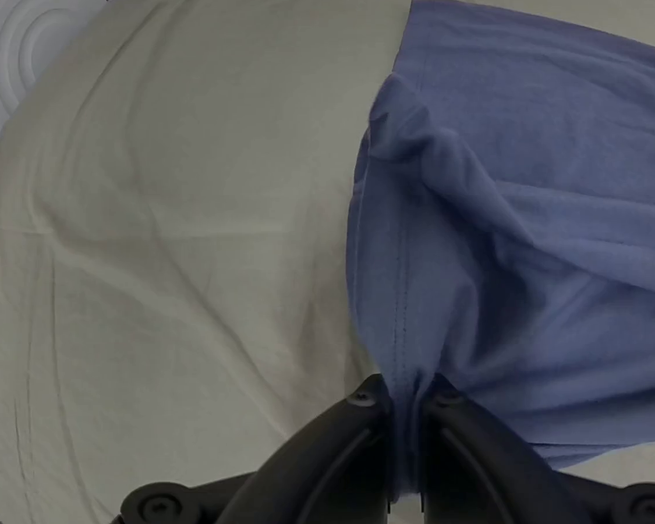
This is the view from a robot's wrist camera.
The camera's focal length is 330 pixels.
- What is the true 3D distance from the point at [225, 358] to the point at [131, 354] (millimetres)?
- 66 mm
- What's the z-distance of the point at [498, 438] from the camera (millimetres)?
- 63 mm
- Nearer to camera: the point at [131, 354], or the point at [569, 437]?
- the point at [569, 437]
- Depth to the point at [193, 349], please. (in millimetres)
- 161 mm
